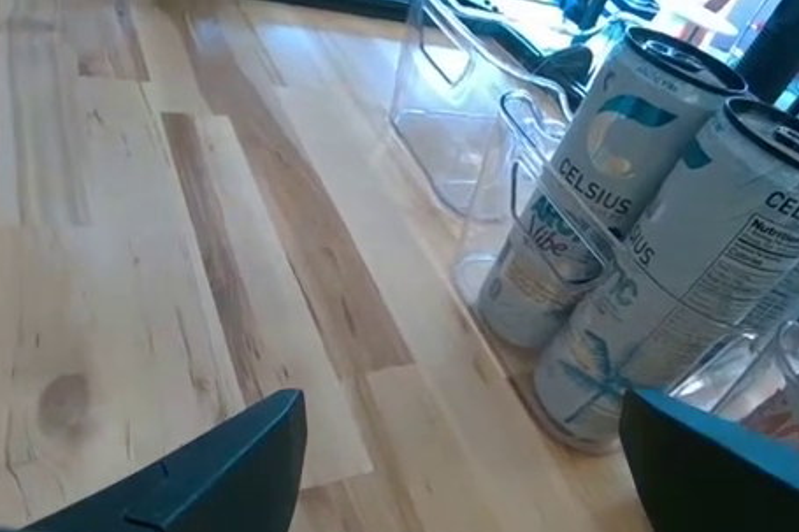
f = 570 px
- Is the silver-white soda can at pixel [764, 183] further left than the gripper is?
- No
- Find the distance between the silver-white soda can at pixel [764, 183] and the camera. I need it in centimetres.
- 18.5 centimeters
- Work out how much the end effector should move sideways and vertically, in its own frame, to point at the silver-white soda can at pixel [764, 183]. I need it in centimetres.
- Right: 10.2 centimeters; up: 3.0 centimeters
